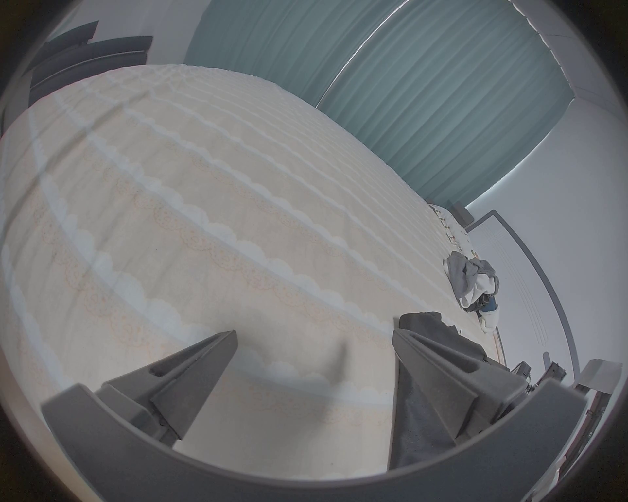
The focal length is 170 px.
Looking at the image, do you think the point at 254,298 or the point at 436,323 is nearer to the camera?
the point at 254,298

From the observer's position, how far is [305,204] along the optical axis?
0.702 feet

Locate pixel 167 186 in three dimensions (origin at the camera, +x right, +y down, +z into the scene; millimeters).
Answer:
(-130, -58, 118)

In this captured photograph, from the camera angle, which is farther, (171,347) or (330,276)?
(330,276)

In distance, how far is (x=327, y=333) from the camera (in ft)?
0.45

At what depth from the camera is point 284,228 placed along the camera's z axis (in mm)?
172

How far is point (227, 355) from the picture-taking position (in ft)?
0.26

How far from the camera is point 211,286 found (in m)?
0.10

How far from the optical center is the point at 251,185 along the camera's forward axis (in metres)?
0.18

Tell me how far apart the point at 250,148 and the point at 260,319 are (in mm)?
233

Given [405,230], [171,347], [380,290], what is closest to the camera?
[171,347]

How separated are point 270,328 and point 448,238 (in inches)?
46.05

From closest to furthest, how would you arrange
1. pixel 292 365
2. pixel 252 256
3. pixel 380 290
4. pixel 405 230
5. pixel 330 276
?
pixel 292 365 → pixel 252 256 → pixel 330 276 → pixel 380 290 → pixel 405 230

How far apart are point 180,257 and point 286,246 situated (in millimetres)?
91

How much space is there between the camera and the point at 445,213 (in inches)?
42.49

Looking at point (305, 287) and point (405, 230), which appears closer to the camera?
point (305, 287)

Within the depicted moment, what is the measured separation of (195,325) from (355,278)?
161 mm

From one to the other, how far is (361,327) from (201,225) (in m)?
0.17

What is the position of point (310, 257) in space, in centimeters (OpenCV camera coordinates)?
(-0.2, 0.6, 17.1)

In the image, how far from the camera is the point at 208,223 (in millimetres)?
127

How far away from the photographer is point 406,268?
28.7 cm

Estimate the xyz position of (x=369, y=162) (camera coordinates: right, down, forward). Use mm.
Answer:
(239, -375, 653)

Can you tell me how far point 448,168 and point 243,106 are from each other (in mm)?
1720
